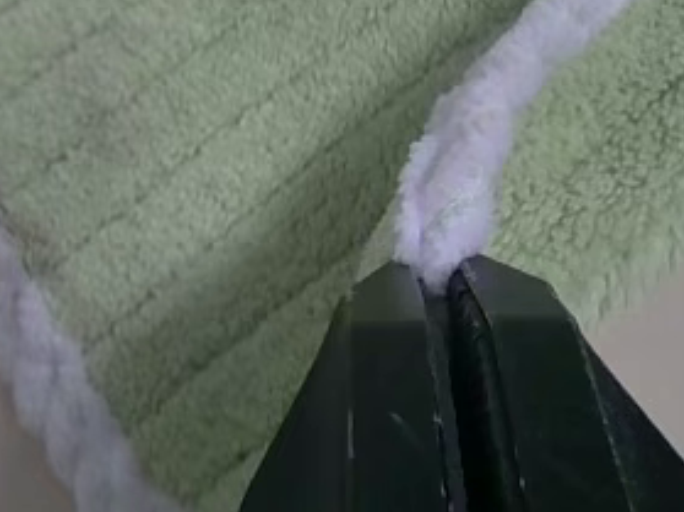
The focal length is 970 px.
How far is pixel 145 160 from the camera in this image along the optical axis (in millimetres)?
132

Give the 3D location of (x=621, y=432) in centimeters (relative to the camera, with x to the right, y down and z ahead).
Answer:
(2.0, 1.2, 6.9)

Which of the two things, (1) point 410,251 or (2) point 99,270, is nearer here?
(1) point 410,251

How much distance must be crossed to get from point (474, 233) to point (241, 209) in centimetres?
4.3

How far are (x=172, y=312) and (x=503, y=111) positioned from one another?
5.0 cm

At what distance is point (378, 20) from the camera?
0.434 feet

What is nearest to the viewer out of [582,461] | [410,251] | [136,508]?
[582,461]

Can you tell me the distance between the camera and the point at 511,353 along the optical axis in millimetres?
73

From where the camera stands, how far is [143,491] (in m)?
0.12

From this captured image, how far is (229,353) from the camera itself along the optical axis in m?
0.12

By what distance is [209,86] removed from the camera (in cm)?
13.3

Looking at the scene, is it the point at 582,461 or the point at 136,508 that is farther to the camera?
the point at 136,508

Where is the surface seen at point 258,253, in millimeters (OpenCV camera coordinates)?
(-11, 0, 126)

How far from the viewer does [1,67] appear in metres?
0.14

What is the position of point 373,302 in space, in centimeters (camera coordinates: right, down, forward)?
(0.3, 0.4, 8.3)

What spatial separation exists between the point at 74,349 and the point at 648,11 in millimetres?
86

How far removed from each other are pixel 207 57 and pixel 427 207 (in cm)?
5.4

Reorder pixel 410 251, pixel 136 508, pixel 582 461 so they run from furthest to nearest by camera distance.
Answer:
pixel 136 508 → pixel 410 251 → pixel 582 461

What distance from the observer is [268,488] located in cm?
6.6

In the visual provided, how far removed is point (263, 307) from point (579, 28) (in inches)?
2.08

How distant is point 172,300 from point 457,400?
58mm

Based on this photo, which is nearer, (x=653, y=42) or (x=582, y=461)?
(x=582, y=461)

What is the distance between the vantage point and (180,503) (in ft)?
0.40
